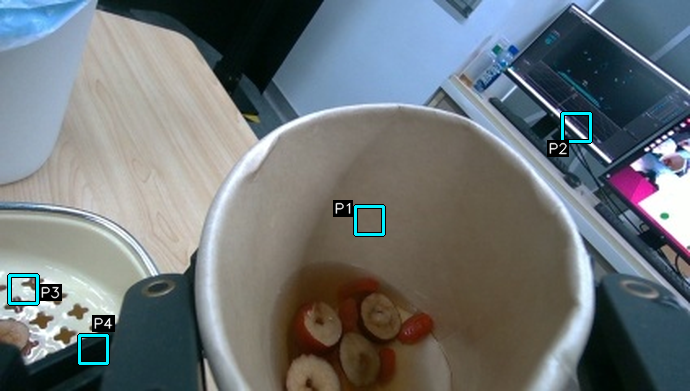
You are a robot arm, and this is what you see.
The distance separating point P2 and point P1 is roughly 1746 mm.
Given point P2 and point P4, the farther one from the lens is point P2.
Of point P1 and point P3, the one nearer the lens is point P1.
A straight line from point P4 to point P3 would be 129 mm long.
